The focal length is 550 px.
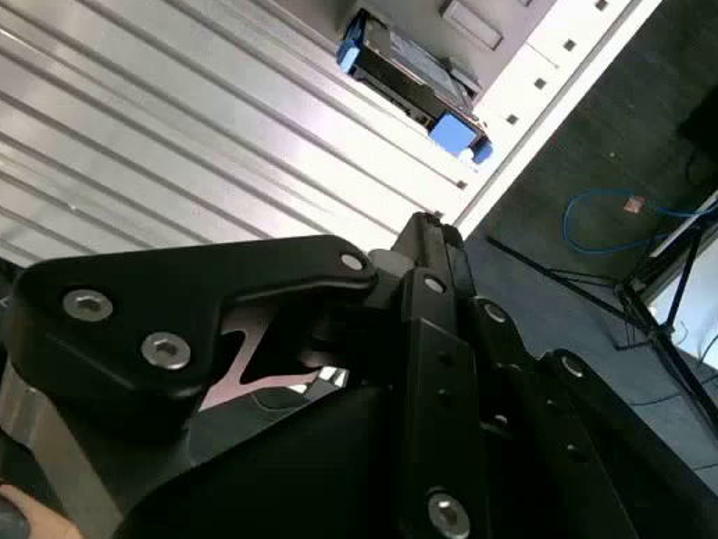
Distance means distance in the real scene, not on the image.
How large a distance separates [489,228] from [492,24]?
1.026 m

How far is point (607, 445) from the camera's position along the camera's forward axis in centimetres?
9.7

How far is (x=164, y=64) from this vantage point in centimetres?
34.2

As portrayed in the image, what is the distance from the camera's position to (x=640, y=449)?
0.311 feet

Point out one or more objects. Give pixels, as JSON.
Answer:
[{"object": "disk", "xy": [410, 70]}]

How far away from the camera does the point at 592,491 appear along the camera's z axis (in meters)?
0.075

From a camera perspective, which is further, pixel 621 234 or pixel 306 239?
pixel 621 234

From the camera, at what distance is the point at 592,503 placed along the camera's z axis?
73 mm

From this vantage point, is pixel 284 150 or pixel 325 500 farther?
pixel 284 150

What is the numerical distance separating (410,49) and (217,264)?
0.240 meters

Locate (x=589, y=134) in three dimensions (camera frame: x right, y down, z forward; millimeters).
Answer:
(500, -294, 1169)

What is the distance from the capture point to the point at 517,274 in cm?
136.1

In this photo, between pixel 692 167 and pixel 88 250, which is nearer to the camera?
pixel 88 250

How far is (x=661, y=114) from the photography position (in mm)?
1137

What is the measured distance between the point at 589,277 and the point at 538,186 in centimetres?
29.4

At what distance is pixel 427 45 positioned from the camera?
0.316 meters

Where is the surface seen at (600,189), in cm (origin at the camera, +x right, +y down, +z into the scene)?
(55.5, -18.4, 123.4)

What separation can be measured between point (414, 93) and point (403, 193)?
110 mm
